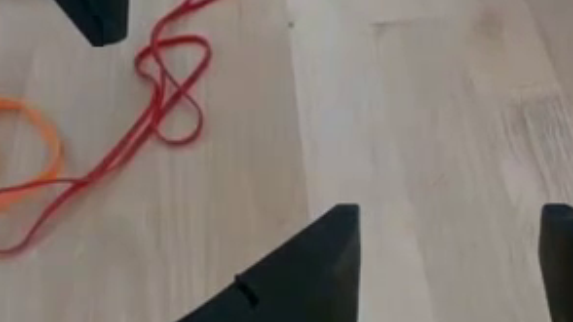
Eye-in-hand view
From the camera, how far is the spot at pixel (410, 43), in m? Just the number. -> 0.341
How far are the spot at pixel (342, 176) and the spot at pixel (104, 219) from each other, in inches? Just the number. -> 4.3
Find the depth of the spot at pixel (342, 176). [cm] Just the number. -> 30.2
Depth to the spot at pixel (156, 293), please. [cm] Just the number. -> 28.2
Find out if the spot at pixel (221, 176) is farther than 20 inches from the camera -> No
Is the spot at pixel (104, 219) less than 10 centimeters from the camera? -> No
